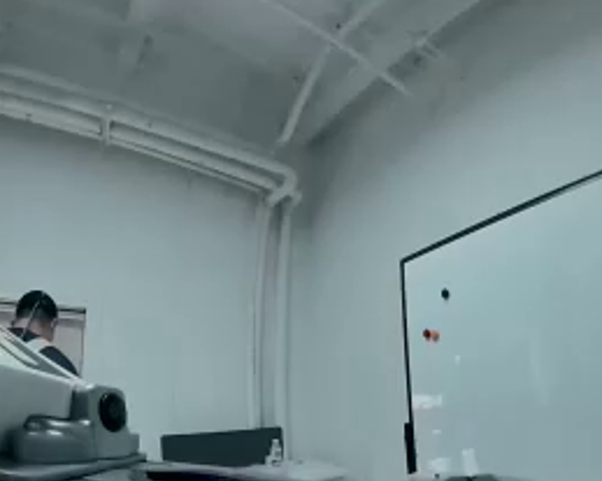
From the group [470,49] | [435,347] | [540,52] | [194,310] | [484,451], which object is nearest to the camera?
[484,451]

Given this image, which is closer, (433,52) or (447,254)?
(447,254)

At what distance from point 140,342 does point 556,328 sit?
2261mm

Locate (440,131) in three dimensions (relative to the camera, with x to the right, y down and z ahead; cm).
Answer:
(71.7, -62.8, 183.8)

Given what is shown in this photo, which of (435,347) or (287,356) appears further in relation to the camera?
(287,356)

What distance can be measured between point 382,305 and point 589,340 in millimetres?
1379

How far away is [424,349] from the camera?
0.93m

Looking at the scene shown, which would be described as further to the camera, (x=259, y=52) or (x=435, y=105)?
(x=259, y=52)

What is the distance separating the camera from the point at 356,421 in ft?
5.99

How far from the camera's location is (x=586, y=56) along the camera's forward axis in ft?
3.77

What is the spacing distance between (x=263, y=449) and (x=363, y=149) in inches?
80.85

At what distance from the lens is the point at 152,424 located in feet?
6.81

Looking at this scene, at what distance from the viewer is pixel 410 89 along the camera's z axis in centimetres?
221.3

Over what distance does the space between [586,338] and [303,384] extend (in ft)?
6.97

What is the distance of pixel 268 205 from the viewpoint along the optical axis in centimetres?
267.2

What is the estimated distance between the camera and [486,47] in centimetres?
170.7

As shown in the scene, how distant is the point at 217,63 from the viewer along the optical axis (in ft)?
8.79

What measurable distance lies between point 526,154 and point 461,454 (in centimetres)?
125.1

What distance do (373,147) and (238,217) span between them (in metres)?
1.04

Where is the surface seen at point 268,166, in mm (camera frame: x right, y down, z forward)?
(-223, -489, 2504)

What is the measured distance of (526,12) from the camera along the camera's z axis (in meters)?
1.52

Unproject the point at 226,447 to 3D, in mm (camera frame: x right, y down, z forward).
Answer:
(-513, 1159, 1969)

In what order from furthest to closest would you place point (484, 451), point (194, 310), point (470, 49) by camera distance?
point (194, 310) → point (470, 49) → point (484, 451)
